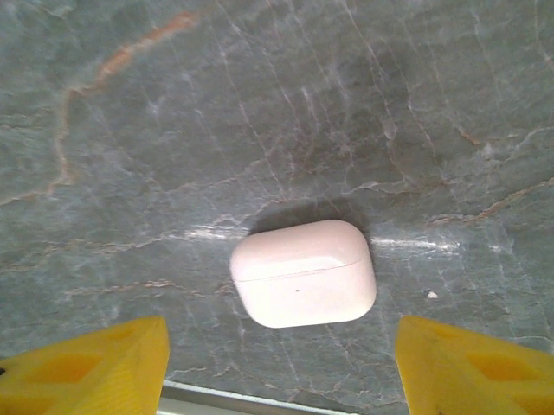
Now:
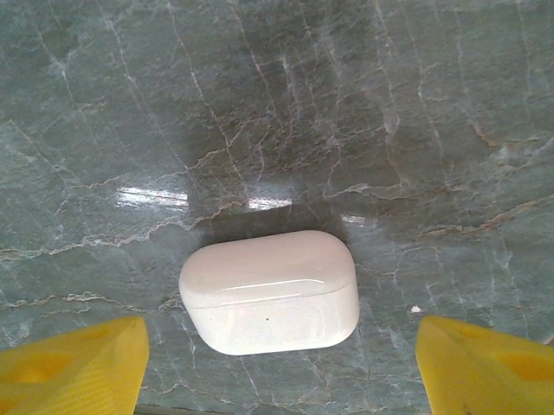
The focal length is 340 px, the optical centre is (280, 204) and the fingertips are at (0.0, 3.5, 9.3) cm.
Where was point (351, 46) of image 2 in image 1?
[352, 76]
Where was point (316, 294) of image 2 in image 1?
[334, 268]
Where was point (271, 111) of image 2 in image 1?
[297, 128]
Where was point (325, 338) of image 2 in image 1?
[345, 311]
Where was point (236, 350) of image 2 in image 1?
[274, 322]
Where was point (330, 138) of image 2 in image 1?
[343, 146]
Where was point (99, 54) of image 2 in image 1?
[179, 97]
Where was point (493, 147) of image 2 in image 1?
[478, 145]
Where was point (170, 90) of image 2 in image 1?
[225, 118]
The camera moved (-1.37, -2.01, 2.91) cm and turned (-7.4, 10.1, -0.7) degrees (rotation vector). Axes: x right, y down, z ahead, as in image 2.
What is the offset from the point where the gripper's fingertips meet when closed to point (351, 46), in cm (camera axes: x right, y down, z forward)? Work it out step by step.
In image 1: (352, 76)
Lens distortion: small
Without the rotation = (352, 76) rotated by (7.4, -10.1, 0.7) degrees = (295, 27)
Disparity in x = 295 - 351 = -56 px
Pixels from centre = 295 - 280 = 15 px
Depth = (focal length * move right - pixels from centre * move ahead) / disparity = (340 * (-1.37) - 15 * 2.91) / (-56) = (-465.8 - 43.65) / (-56) = -509.45 / (-56) = 9.1 cm
Right of the camera = (x - centre x) * depth / focal length = (351 - 280) * 9.1 / 340 = 1.9 cm
Down from the camera = (y - centre y) * depth / focal length = (46 - 204) * 9.1 / 340 = -4.2 cm
Offset = (right, down, depth) - fingertips = (1.9, -4.2, 9.1) - (0.0, 3.5, 9.3) = (1.9, -7.7, -0.2) cm
Between the fingers? no
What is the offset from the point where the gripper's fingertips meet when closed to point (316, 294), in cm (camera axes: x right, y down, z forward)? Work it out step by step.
In image 1: (334, 268)
Lens distortion: small
Without the rotation = (334, 268) rotated by (7.4, -10.1, 0.7) degrees = (273, 223)
Disparity in y = 223 - 294 = -71 px
Pixels from centre = 223 - 204 = 19 px
Depth = (focal length * move down - pixels from centre * move ahead) / disparity = (340 * (-2.01) - 19 * 2.91) / (-71) = (-683.4 - 55.29) / (-71) = -738.69 / (-71) = 10.4 cm
Right of the camera = (x - centre x) * depth / focal length = (316 - 280) * 10.4 / 340 = 1.1 cm
Down from the camera = (y - centre y) * depth / focal length = (294 - 204) * 10.4 / 340 = 2.8 cm
Offset = (right, down, depth) - fingertips = (1.1, 2.8, 10.4) - (0.0, 3.5, 9.3) = (1.1, -0.7, 1.1) cm
Between the fingers? maybe
